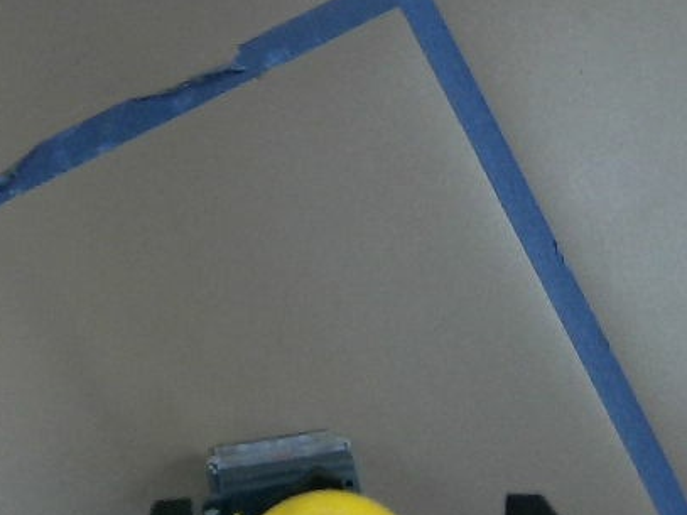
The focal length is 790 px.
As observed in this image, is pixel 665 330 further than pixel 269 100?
Yes

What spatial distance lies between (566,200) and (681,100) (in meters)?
0.047

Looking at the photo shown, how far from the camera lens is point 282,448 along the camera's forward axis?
0.694 ft

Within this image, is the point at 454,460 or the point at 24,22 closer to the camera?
the point at 24,22

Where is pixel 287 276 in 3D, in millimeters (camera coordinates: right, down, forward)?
(-15, 5, 216)

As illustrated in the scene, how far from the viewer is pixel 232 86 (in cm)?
21.4

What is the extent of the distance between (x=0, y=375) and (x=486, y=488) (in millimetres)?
137

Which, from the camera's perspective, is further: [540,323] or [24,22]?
[540,323]

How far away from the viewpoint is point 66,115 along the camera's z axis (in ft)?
0.673

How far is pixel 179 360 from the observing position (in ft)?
0.690

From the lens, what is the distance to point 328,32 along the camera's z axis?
0.220m

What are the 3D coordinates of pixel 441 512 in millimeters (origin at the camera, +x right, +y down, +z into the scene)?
(27, 72, 224)

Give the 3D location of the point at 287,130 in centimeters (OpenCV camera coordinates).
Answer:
(-1.5, -3.5, 21.7)

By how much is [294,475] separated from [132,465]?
4.6 centimetres

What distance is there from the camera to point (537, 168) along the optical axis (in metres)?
0.231

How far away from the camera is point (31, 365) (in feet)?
0.664

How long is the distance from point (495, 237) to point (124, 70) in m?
0.114

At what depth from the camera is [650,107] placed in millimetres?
238

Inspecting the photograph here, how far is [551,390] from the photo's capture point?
0.757 feet

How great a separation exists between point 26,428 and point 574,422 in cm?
15.3

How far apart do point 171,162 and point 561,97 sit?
114 millimetres
